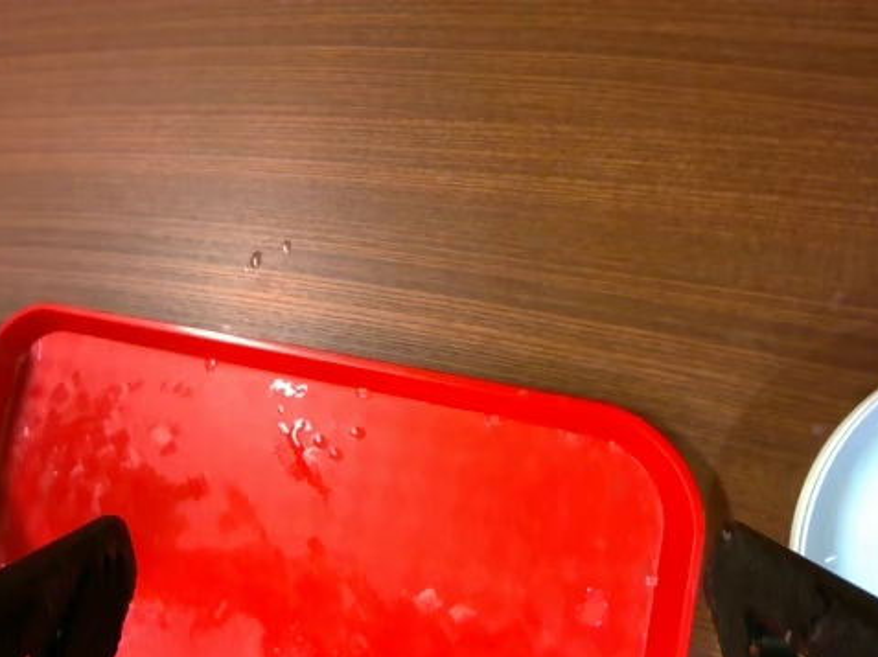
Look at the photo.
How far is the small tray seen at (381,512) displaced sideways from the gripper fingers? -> 1.9 cm left
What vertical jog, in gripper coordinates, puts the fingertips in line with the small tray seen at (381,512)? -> 12.9 cm down
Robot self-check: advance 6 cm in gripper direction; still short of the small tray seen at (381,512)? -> yep
